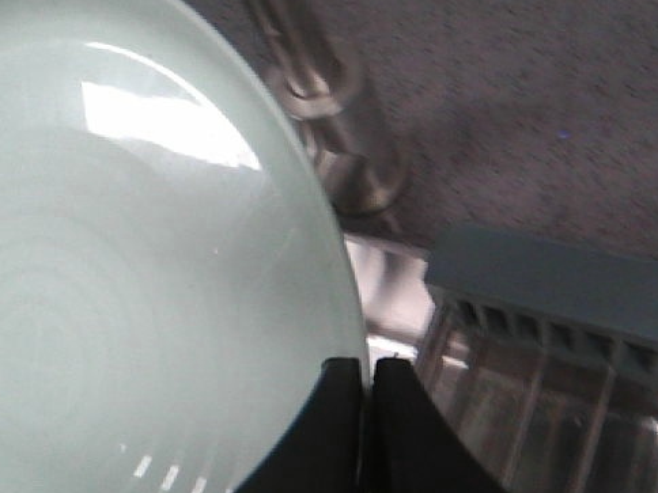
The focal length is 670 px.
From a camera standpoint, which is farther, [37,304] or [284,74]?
[284,74]

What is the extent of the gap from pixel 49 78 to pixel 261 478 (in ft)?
0.412

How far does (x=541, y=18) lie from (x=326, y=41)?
0.161 m

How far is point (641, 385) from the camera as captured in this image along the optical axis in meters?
0.334

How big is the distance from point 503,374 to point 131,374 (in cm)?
24.4

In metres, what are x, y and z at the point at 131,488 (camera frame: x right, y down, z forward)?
(-0.045, 0.056, 0.160)

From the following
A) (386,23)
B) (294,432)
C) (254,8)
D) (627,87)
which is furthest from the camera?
(386,23)

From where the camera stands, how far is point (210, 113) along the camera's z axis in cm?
15.1

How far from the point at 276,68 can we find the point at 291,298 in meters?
0.180

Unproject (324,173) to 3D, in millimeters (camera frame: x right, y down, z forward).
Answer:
(-2, -34, 310)

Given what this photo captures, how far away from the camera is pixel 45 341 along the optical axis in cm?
17.1

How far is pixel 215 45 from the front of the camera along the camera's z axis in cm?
13.6

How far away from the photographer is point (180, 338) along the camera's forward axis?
0.157 meters

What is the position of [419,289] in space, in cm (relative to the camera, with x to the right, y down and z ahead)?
(4.6, 2.2, 34.1)

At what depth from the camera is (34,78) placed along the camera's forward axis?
0.168 meters

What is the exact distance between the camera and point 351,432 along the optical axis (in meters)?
0.091

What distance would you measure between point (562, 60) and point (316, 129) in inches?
6.04

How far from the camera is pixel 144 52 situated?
0.508 ft

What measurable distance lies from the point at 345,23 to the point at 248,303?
313 mm

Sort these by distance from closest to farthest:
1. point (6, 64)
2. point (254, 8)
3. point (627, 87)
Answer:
point (6, 64) → point (254, 8) → point (627, 87)

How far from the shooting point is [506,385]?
0.354 meters

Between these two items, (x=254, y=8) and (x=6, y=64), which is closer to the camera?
(x=6, y=64)
